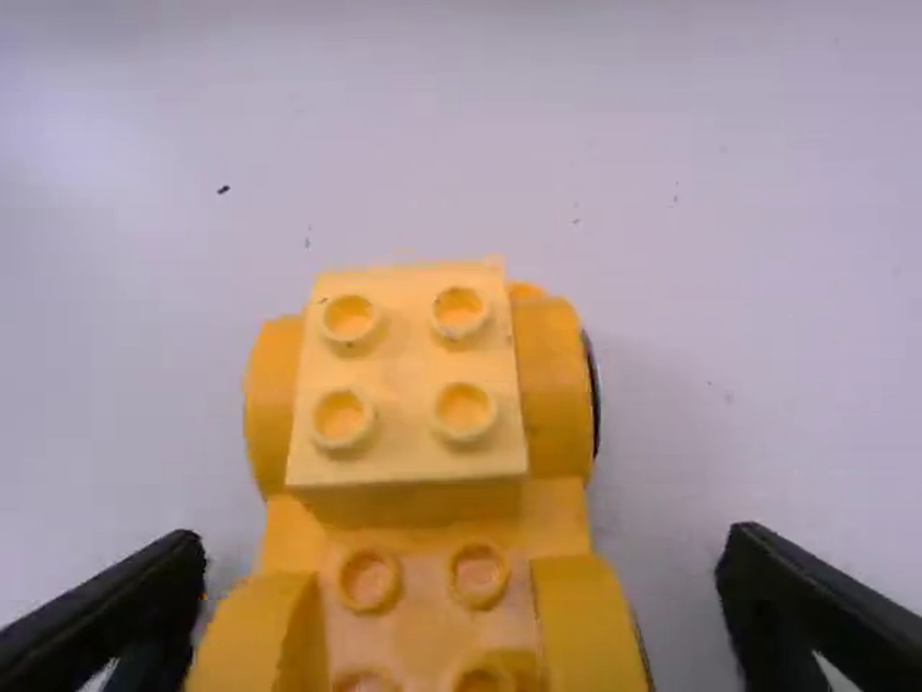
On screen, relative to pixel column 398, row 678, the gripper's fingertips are higher.
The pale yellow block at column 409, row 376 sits 3.7 cm from the gripper's fingertips.
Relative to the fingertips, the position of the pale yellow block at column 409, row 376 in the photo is higher.
